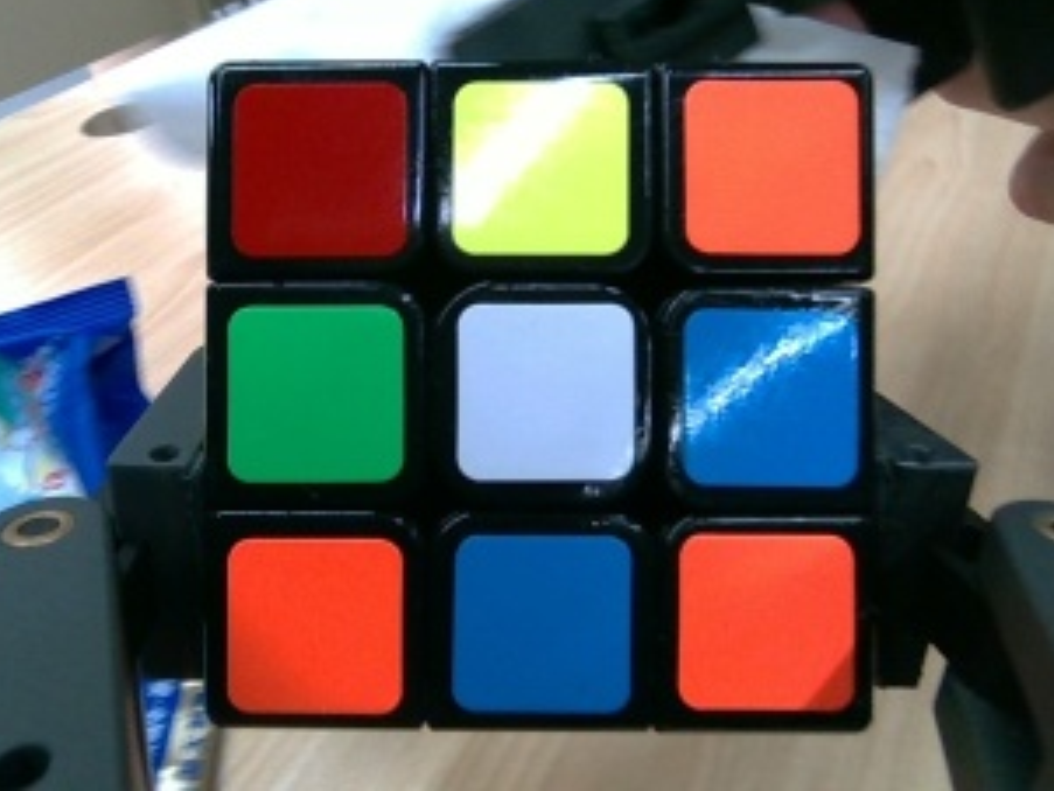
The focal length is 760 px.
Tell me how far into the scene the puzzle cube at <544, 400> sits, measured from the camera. 0.070 metres
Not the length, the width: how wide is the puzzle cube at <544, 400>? 0.061 metres
